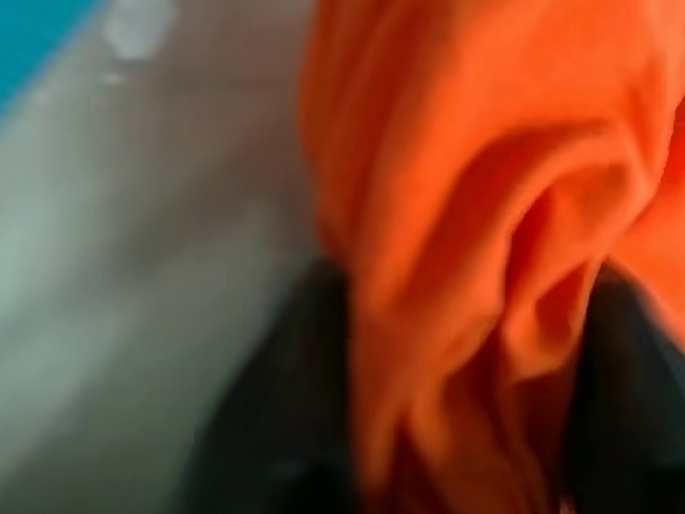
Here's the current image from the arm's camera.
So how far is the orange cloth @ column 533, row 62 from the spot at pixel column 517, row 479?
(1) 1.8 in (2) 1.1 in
1
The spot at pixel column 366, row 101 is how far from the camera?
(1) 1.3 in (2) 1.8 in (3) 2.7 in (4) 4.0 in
3
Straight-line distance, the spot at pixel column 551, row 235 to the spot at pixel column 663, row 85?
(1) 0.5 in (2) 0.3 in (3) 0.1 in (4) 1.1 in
4
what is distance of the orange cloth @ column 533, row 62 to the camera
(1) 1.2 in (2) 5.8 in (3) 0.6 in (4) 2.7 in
4
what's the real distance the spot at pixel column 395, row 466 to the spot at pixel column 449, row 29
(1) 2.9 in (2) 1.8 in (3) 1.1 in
2
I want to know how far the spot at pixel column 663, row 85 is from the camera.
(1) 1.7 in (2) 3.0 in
2
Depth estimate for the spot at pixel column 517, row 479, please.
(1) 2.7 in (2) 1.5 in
1
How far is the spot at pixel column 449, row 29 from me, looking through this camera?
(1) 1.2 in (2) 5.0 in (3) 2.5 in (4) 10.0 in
3
